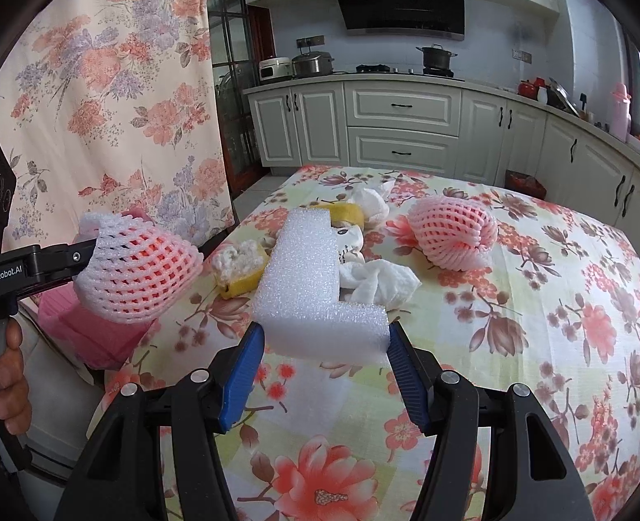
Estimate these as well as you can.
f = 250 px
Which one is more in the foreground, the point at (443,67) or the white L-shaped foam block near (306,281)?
the white L-shaped foam block near (306,281)

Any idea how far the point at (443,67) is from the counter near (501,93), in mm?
444 millimeters

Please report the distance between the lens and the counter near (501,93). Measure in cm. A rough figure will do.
93 centimeters

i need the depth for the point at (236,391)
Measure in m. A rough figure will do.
0.08 meters

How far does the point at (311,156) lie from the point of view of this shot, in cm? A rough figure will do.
178 centimeters

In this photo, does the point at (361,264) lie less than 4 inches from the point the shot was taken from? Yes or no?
no

